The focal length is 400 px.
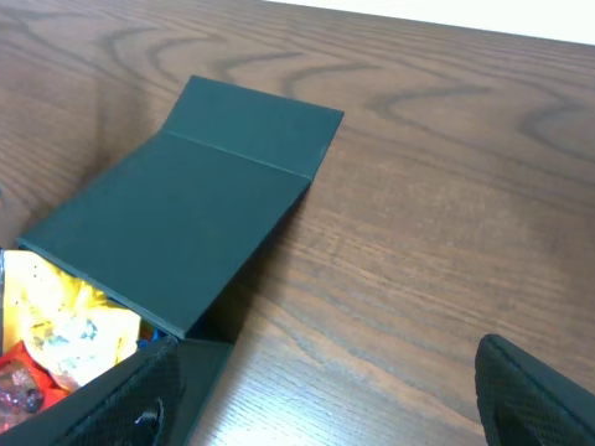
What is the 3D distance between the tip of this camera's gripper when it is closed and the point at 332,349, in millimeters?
248

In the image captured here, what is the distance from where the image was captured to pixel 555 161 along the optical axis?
12.58 inches

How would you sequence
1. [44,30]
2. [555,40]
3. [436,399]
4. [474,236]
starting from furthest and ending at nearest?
[44,30]
[555,40]
[474,236]
[436,399]

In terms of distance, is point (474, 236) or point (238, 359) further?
point (238, 359)

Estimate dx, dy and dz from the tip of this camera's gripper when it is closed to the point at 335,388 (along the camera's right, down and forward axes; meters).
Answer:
(0.025, 0.098, 0.226)

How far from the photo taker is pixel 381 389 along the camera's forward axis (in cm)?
31.0

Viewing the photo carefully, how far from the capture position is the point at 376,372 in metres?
0.315

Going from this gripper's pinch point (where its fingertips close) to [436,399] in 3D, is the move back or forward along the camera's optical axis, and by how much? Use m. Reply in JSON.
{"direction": "forward", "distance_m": 0.200}

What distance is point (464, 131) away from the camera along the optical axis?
1.158 ft

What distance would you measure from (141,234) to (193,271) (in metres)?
0.070

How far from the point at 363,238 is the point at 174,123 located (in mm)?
263

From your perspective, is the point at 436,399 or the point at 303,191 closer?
the point at 436,399

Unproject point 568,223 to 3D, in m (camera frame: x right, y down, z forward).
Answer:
(0.214, 0.001, 0.302)

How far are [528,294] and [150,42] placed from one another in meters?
0.517

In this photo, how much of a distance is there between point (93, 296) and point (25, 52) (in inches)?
17.92

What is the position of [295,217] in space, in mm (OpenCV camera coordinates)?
(-1, -5, 380)

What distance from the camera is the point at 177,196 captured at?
390 millimetres

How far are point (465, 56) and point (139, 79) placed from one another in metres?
0.381

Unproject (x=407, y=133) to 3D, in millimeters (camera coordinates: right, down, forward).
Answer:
(103, -84, 371)

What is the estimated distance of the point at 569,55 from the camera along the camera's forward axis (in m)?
0.344

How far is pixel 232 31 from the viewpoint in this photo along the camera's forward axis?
485mm

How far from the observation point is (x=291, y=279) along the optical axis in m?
0.362

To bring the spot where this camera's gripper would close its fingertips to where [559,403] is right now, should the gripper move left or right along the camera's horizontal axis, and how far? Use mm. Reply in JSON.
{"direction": "right", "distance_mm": 36}

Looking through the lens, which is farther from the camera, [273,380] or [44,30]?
[44,30]

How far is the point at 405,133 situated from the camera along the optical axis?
37.1 centimetres

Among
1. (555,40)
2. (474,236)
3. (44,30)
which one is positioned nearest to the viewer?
(474,236)

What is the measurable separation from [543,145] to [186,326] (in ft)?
1.056
